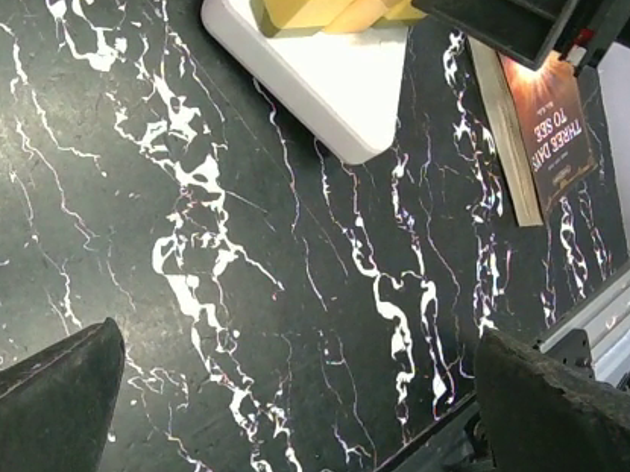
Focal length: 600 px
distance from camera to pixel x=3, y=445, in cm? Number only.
8.9
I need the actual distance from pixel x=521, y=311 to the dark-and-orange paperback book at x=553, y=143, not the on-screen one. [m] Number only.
0.160
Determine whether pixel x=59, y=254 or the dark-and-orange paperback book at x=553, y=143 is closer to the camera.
pixel x=59, y=254
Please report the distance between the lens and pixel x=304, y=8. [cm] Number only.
30.4
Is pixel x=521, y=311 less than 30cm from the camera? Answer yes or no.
No
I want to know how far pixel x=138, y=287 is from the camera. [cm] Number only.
31.8
